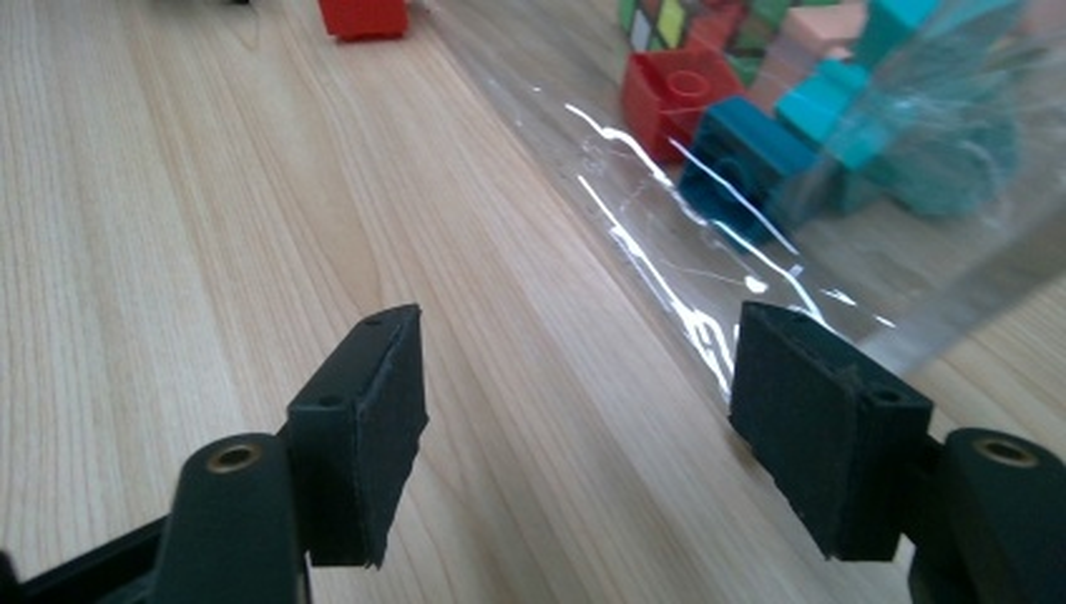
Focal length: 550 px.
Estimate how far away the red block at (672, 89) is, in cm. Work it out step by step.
Real span ~ 3.5 cm
Opposite edges: (635, 132), (706, 51)
Span in the image = sqrt((706 - 635)**2 + (132 - 51)**2) = 108 px
Depth = focal length * real span / span in the image = 550 * 3.5 / 108 = 17.8 cm
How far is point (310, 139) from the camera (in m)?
0.19
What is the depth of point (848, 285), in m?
0.16
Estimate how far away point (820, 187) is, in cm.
14.7
